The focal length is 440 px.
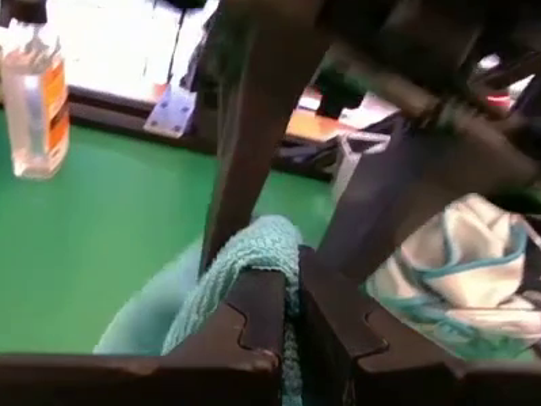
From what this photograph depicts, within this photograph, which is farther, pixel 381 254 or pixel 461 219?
pixel 461 219

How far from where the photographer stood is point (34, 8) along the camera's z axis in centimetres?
36.9

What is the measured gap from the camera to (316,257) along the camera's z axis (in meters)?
0.098

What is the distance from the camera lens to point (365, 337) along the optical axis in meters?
0.064

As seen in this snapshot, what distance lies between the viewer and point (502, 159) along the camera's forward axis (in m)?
0.126

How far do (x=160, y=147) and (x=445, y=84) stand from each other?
470mm

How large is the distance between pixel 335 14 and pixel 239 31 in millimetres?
27

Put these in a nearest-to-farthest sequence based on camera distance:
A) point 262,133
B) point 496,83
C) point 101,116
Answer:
point 262,133, point 496,83, point 101,116

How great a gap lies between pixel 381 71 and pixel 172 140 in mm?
458

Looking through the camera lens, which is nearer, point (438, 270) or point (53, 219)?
point (438, 270)

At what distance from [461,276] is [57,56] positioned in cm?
41.4

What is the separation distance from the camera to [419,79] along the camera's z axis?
5.24 inches

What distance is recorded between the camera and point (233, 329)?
0.065 metres

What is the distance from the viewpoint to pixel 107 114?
56.3cm

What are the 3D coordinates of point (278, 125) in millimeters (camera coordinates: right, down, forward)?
(2, -21, 120)

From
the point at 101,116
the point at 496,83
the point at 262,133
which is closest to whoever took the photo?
the point at 262,133

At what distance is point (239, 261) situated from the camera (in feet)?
0.320

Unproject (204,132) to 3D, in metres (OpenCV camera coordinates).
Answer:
(-0.087, -0.091, 0.561)

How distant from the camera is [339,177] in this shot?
0.505 m

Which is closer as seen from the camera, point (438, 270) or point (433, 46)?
point (433, 46)

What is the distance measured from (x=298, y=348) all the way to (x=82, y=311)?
32.2cm

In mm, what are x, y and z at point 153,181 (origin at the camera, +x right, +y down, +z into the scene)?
(-137, -25, 505)

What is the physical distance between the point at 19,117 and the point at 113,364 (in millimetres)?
456
